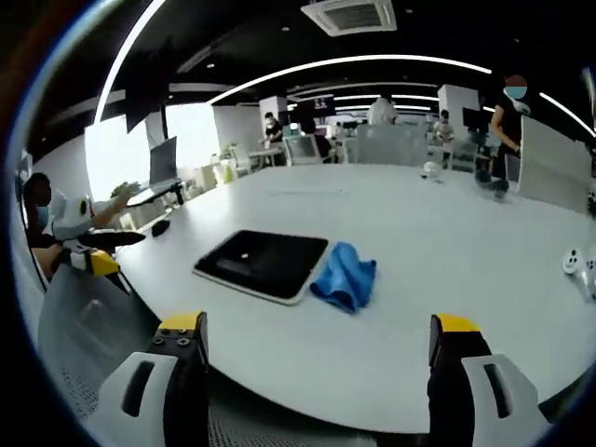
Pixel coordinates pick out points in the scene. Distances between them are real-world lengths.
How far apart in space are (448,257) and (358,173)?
0.689 meters

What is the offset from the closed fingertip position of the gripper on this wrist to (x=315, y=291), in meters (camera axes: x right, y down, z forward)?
(-0.005, 0.026, 0.116)

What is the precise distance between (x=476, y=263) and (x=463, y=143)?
10.026ft

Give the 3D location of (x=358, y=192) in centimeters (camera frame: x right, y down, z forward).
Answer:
(15.8, -11.8, 62.8)

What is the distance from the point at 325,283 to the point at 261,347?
0.115 metres

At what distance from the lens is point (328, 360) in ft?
0.535

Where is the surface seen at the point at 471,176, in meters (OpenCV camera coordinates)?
(0.902, -0.290, 0.796)

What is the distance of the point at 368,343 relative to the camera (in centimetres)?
17.5

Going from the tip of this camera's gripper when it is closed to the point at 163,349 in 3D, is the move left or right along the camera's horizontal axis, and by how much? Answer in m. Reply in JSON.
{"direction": "left", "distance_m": 0.077}

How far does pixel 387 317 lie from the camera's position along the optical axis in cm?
20.1

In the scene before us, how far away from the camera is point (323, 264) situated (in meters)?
0.303

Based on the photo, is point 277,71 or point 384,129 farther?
point 277,71

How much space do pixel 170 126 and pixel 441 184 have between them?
5522 millimetres

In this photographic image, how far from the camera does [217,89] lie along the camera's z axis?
388.1 centimetres

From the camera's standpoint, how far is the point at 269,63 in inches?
138.73

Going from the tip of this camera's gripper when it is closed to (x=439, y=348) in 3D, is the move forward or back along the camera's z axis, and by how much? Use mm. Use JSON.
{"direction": "back", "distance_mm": 65}

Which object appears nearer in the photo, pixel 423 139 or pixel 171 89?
pixel 423 139

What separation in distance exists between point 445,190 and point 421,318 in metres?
0.598

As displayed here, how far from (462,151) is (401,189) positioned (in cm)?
265.8

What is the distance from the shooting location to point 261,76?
12.053ft

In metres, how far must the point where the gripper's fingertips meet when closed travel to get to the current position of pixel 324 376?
0.088

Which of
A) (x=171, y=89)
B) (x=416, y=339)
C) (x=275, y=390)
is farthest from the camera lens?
(x=171, y=89)

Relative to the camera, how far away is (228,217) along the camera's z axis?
0.546 metres

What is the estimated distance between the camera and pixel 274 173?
1.112 m

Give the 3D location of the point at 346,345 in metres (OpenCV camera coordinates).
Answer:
(0.038, 0.122, 0.178)

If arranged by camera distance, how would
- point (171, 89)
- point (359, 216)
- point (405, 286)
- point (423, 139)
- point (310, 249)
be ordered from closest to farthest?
point (405, 286), point (310, 249), point (359, 216), point (423, 139), point (171, 89)

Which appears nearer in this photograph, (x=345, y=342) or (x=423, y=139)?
(x=345, y=342)
